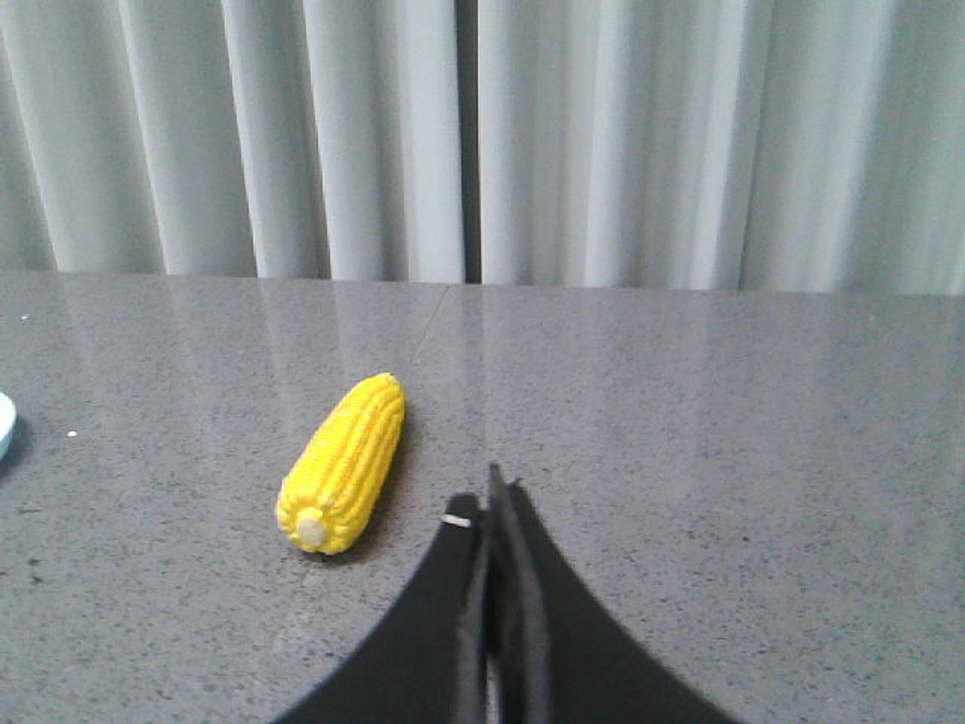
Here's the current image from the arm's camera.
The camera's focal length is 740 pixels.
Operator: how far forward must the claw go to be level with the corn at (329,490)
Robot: Around 23.8 centimeters
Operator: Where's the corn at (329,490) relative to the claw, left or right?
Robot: Left
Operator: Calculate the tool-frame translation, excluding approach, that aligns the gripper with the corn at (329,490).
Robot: Left: 8.2 centimeters, down: 13.6 centimeters
